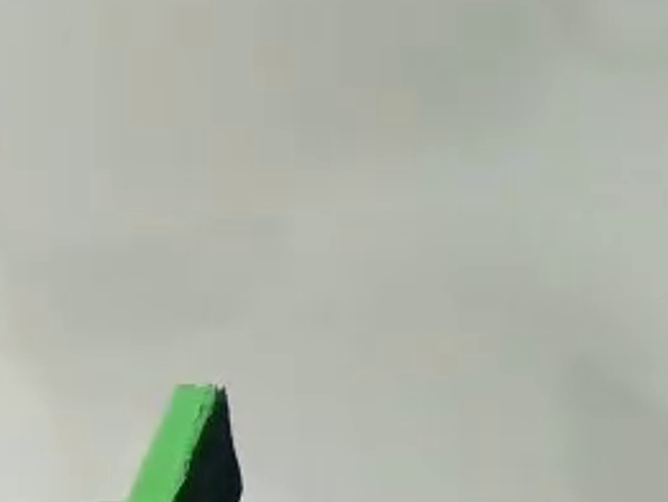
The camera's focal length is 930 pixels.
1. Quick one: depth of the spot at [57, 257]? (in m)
0.302 m or so.
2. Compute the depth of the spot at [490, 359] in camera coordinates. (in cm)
Roughly 28.7 cm from the viewpoint.
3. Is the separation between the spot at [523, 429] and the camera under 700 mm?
yes
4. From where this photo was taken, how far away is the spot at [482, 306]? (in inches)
About 11.0 in from the camera.
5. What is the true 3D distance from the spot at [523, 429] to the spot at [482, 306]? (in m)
~0.049 m
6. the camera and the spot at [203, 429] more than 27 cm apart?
no
